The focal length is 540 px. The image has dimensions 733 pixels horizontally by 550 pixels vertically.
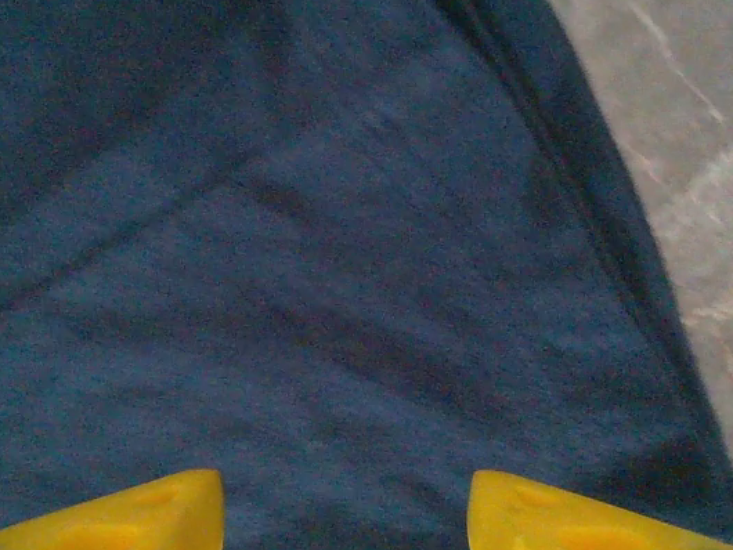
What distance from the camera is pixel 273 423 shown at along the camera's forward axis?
0.401 ft

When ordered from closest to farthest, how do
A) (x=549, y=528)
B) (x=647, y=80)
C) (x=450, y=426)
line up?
(x=549, y=528) → (x=647, y=80) → (x=450, y=426)

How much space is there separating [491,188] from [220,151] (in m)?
0.053

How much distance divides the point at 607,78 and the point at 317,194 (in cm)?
5.6

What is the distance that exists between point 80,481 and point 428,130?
0.118 meters

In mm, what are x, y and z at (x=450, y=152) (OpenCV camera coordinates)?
(16, -23, 103)

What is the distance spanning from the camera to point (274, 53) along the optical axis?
10.0 centimetres

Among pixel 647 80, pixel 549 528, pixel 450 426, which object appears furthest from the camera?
pixel 450 426

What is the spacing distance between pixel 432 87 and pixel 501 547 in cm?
7.7

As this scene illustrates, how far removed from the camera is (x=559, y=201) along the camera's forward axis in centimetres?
10.4

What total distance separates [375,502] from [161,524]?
0.069 metres

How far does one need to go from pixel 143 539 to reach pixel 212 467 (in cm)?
6.5

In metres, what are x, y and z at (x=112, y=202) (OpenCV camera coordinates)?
(-0.052, -0.015, 0.110)

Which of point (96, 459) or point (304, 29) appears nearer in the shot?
point (304, 29)

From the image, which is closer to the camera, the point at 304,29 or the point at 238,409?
the point at 304,29

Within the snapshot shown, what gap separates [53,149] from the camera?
0.353 ft

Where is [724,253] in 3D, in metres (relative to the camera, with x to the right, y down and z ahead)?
(0.068, -0.004, 0.105)

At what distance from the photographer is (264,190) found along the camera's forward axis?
4.22 inches

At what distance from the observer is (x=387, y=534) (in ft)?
0.423

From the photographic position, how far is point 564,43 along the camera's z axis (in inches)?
3.80

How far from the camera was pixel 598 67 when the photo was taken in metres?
0.097

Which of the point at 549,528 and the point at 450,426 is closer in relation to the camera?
the point at 549,528

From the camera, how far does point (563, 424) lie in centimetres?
11.7
